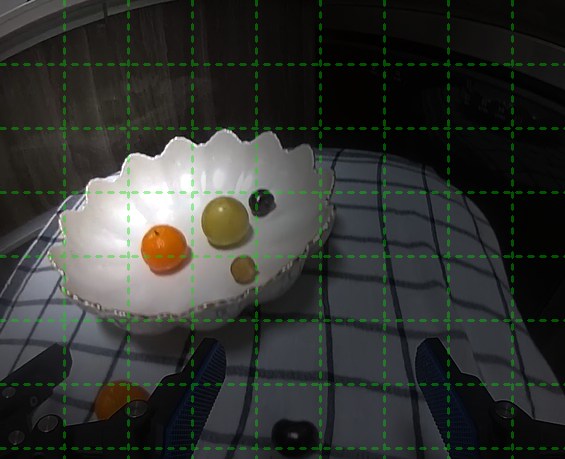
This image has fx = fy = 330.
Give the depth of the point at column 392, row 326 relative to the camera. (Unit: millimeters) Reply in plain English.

The distance from the camera to the point at column 392, row 326 comes out to 244 mm.

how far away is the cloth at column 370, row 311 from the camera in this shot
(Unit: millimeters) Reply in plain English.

The cloth at column 370, row 311 has a depth from the camera of 259 mm.

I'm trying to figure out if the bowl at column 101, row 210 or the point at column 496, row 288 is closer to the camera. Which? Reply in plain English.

In this photo, of the bowl at column 101, row 210 and the point at column 496, row 288, the one closer to the camera is the point at column 496, row 288.

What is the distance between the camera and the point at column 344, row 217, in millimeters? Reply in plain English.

From the look of it, the point at column 344, row 217 is 362 mm from the camera.

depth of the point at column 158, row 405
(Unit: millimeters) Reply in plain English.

The distance between the lens and the point at column 158, row 405 is 74 mm.

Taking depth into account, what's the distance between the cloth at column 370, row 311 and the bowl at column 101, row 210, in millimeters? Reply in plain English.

The distance from the cloth at column 370, row 311 to the bowl at column 101, row 210 is 311 mm.

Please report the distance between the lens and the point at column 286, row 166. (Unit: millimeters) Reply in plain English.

Relative to the camera, the point at column 286, row 166 sits at a depth of 372 mm.

